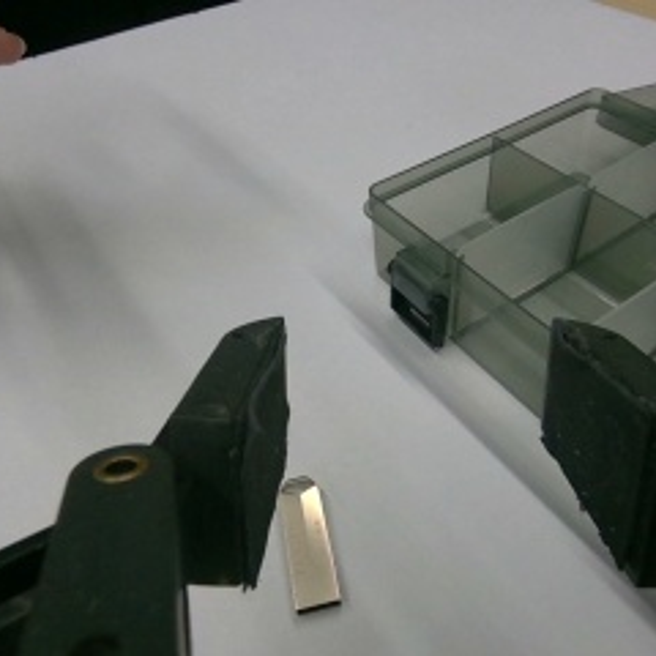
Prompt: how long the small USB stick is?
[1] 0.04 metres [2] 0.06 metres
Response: 1

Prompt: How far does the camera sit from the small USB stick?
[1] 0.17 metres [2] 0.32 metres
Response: 1

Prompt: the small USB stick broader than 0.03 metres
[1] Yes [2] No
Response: 2

